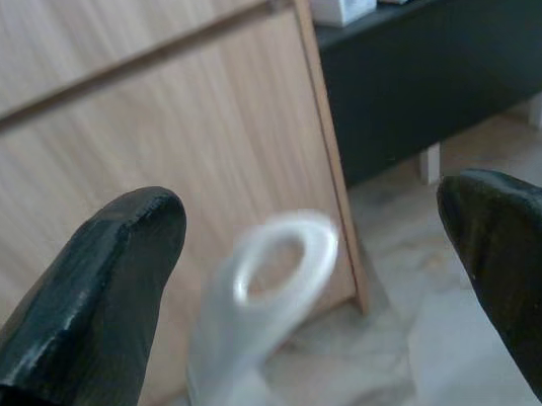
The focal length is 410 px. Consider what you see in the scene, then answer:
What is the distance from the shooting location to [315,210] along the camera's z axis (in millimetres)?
709

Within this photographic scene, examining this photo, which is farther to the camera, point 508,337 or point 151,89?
point 151,89

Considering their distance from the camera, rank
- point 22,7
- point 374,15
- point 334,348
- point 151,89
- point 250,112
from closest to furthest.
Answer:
1. point 22,7
2. point 151,89
3. point 250,112
4. point 374,15
5. point 334,348

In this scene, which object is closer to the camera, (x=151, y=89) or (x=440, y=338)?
(x=151, y=89)

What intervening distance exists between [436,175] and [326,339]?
57.9cm

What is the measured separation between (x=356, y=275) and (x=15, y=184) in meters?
0.620

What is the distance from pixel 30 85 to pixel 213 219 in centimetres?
29.8

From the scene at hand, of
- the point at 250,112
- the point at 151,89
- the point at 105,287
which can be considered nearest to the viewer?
the point at 105,287

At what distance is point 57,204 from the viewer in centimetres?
52.4

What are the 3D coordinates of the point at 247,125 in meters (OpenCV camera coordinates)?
(-0.033, -0.109, 0.574)

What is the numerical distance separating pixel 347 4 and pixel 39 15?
0.562m

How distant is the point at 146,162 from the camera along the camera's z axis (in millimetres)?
542

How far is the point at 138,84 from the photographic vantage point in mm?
491

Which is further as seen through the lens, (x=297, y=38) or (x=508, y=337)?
(x=297, y=38)

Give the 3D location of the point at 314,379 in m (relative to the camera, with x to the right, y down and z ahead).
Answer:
(0.091, 0.369, 0.859)

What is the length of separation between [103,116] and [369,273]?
738 millimetres

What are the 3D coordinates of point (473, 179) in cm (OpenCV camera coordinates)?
(4.4, -0.5, 9.0)

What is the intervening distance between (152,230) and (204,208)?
0.542 meters

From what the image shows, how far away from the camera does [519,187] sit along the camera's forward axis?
79mm

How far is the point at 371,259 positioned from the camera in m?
1.045

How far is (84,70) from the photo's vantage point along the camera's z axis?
0.462m

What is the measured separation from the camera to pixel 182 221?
0.328 feet

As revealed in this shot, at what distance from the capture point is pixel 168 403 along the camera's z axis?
0.896 metres
